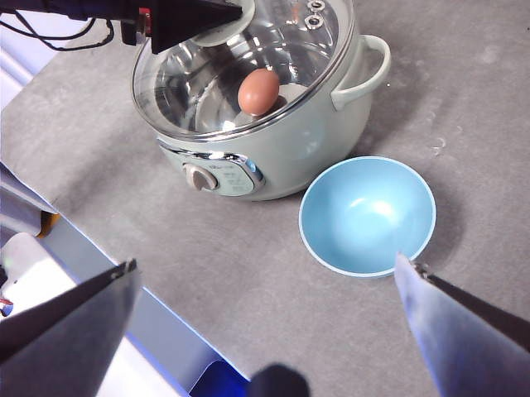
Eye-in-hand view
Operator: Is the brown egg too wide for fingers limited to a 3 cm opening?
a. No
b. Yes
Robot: b
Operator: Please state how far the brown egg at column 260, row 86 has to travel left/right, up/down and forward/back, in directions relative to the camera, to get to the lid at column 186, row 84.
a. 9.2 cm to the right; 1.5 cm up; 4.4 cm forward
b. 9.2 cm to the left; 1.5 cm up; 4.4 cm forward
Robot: b
